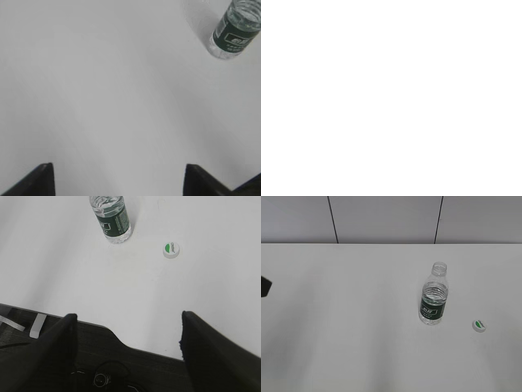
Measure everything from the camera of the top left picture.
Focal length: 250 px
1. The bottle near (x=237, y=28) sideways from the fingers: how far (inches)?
6.9 right
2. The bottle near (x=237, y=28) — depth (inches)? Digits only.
14.5
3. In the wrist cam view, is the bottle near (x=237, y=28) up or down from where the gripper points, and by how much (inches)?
2.2 up
